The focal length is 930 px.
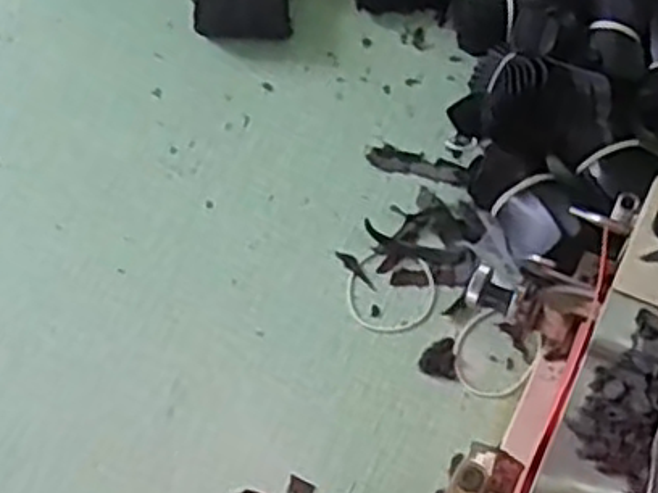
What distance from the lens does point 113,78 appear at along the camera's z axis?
0.618 meters

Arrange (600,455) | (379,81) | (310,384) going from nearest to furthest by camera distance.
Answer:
(600,455)
(310,384)
(379,81)

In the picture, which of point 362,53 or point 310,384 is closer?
point 310,384

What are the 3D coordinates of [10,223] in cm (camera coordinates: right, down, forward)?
(-19.4, -1.5, 59.4)

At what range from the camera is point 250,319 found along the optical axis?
55.2cm

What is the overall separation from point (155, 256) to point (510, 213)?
8.45 inches

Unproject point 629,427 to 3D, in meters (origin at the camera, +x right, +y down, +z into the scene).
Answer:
(0.120, 0.072, 0.363)

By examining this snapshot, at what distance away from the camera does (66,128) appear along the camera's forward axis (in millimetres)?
613

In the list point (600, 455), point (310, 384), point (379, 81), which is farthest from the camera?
point (379, 81)

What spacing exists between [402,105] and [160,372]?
220 millimetres

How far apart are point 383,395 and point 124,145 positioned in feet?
0.755

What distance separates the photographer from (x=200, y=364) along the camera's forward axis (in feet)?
1.793

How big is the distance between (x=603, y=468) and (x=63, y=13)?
0.468 m

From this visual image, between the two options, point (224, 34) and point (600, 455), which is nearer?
point (600, 455)

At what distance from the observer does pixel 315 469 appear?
1.701ft

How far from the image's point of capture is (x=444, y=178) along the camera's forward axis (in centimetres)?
56.7

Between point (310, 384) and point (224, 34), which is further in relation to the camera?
point (224, 34)

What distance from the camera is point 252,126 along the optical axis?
23.45 inches

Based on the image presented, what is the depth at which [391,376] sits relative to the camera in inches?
20.87

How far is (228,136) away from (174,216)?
0.061m

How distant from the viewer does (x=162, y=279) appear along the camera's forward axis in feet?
1.865

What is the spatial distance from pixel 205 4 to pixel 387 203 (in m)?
0.177

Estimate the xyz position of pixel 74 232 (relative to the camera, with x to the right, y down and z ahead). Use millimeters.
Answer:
(-154, -9, 587)
